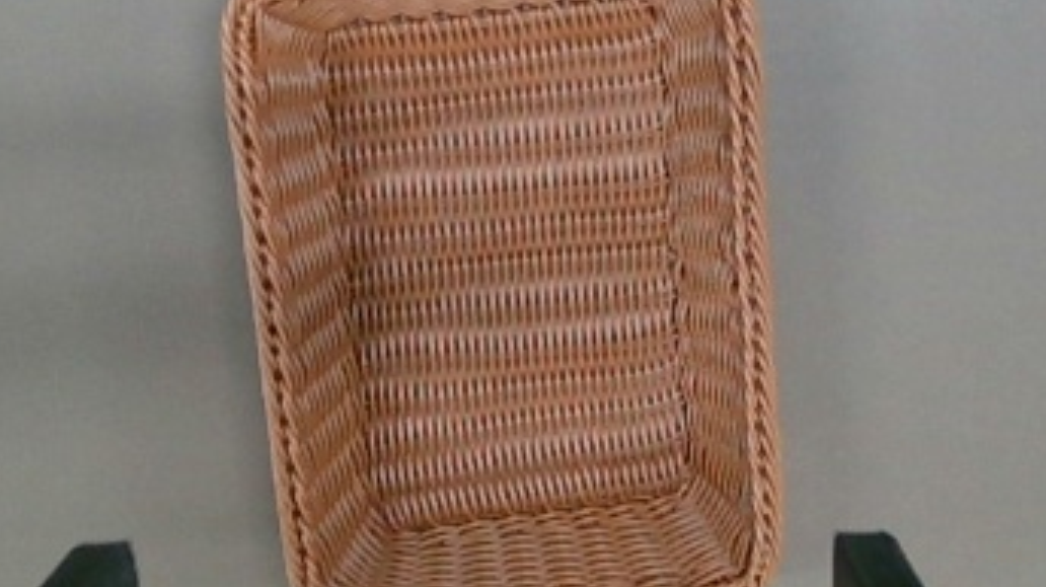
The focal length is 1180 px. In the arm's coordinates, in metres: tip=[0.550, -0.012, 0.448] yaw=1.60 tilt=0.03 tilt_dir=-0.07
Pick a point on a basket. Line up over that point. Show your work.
Basket: at (494, 141)
Going straight down, the gripper lands at: (539, 123)
Gap right in the picture ≈ -0.023 m
Gap up in the picture ≈ -0.009 m
Picture right, in the arm's axes = (cos(yaw), sin(yaw)) = (cos(1.60), sin(1.60)) = (-0.029, 1.000)
Picture up, in the arm's axes = (-sin(yaw), cos(yaw)) = (-1.000, -0.029)
Move = gap right × picture right + gap up × picture up = -0.023 × (-0.029, 1.000) + (-0.009) × (-1.000, -0.029) = (0.010, -0.023) m
New position = tip + move = (0.550, -0.012) + (0.010, -0.023) = (0.560, -0.035) m
Length of the move = √(0.010² + (-0.023)²) = 0.025 m
Already lined up (within 0.02 m)? 0.025 ≥ 0.02, so no
